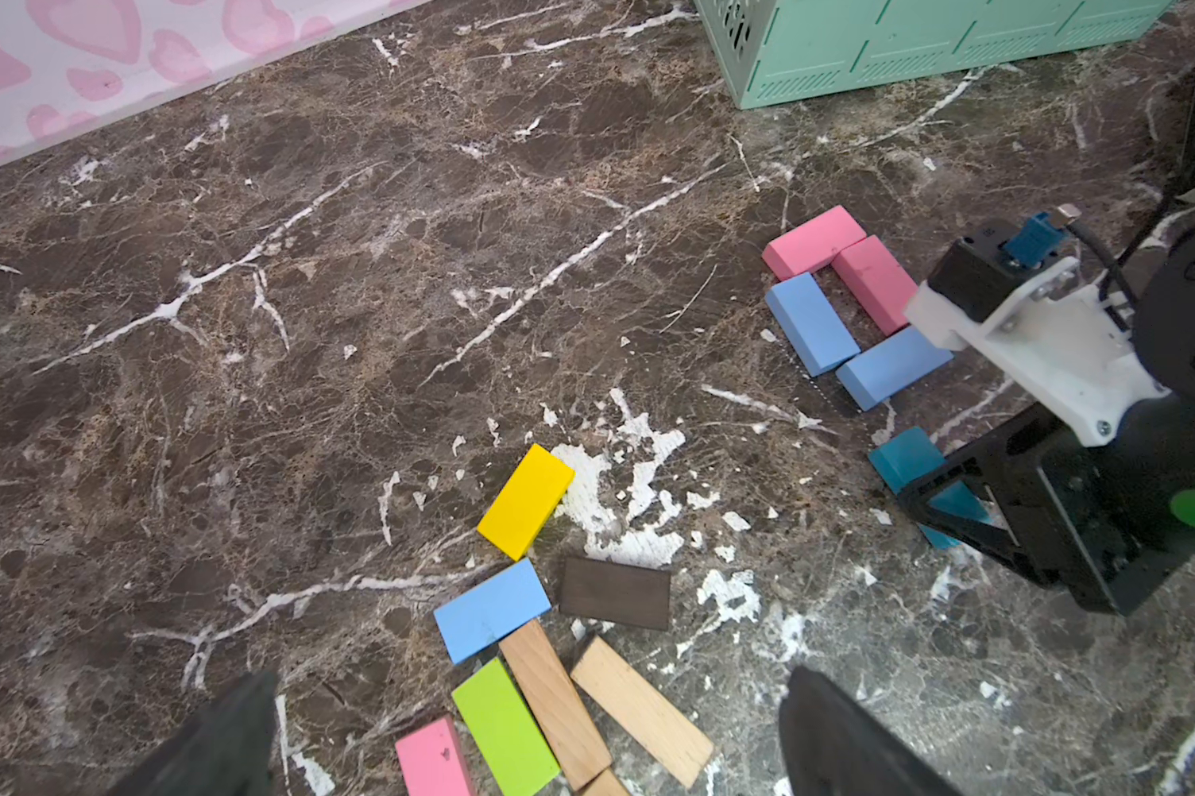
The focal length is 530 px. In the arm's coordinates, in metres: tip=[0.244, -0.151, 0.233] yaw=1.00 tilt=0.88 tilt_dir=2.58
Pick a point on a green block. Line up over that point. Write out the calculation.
Green block: pixel (520, 761)
Spot straight below the gripper: (533, 664)
Gap right in the image ~ -0.006 m
Gap up in the image ~ -0.042 m
Image right, in the arm's axes = (cos(yaw), sin(yaw)) = (cos(1.00), sin(1.00)) = (0.540, 0.841)
Image up, in the arm's axes = (-sin(yaw), cos(yaw)) = (-0.841, 0.540)
Move = gap right * image right + gap up * image up = -0.006 * (0.540, 0.841) + (-0.042) * (-0.841, 0.540) = (0.032, -0.028) m
New position = tip + move = (0.244, -0.151) + (0.032, -0.028) = (0.276, -0.179) m
Length of the move = sqrt(0.032**2 + (-0.028)**2) = 0.043 m
Lined up already (within 0.02 m)? 0.043 >= 0.02, so no
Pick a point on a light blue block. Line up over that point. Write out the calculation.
Light blue block: pixel (504, 602)
Spot straight below the gripper: (533, 664)
Gap right in the image ~ -0.015 m
Gap up in the image ~ 0.029 m
Image right, in the arm's axes = (cos(yaw), sin(yaw)) = (cos(1.00), sin(1.00)) = (0.540, 0.841)
Image up, in the arm's axes = (-sin(yaw), cos(yaw)) = (-0.841, 0.540)
Move = gap right * image right + gap up * image up = -0.015 * (0.540, 0.841) + 0.029 * (-0.841, 0.540) = (-0.032, 0.003) m
New position = tip + move = (0.244, -0.151) + (-0.032, 0.003) = (0.212, -0.148) m
Length of the move = sqrt((-0.032)**2 + 0.003**2) = 0.032 m
Lined up already (within 0.02 m)? 0.032 >= 0.02, so no
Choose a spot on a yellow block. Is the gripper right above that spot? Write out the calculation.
Yellow block: pixel (536, 486)
Spot straight below the gripper: (533, 664)
Gap right in the image ~ 0.003 m
Gap up in the image ~ 0.090 m
Image right, in the arm's axes = (cos(yaw), sin(yaw)) = (cos(1.00), sin(1.00)) = (0.540, 0.841)
Image up, in the arm's axes = (-sin(yaw), cos(yaw)) = (-0.841, 0.540)
Move = gap right * image right + gap up * image up = 0.003 * (0.540, 0.841) + 0.090 * (-0.841, 0.540) = (-0.074, 0.051) m
New position = tip + move = (0.244, -0.151) + (-0.074, 0.051) = (0.170, -0.100) m
Length of the move = sqrt((-0.074)**2 + 0.051**2) = 0.090 m
Lined up (within 0.02 m)? 0.090 >= 0.02, so no
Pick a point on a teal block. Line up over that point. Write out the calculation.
Teal block: pixel (906, 456)
Spot straight below the gripper: (533, 664)
Gap right in the image ~ 0.221 m
Gap up in the image ~ 0.102 m
Image right, in the arm's axes = (cos(yaw), sin(yaw)) = (cos(1.00), sin(1.00)) = (0.540, 0.841)
Image up, in the arm's axes = (-sin(yaw), cos(yaw)) = (-0.841, 0.540)
Move = gap right * image right + gap up * image up = 0.221 * (0.540, 0.841) + 0.102 * (-0.841, 0.540) = (0.034, 0.241) m
New position = tip + move = (0.244, -0.151) + (0.034, 0.241) = (0.278, 0.090) m
Length of the move = sqrt(0.034**2 + 0.241**2) = 0.243 m
Lined up already (within 0.02 m)? 0.243 >= 0.02, so no
